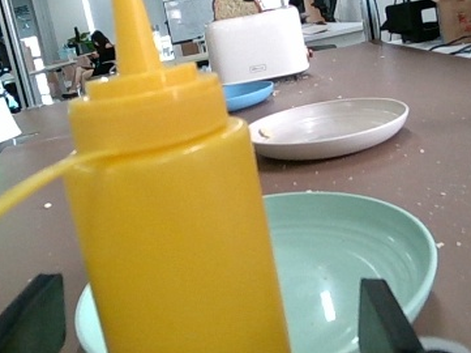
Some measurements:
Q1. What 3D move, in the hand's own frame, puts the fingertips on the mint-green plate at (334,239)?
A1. The TCP reaches the mint-green plate at (334,239) after a tool-frame translation of 68 millimeters to the right, 48 millimeters down and 163 millimeters forward.

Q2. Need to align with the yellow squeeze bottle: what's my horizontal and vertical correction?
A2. Approximately 7 millimeters to the left and 42 millimeters up.

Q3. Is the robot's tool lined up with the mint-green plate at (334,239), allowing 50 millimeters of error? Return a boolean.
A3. false

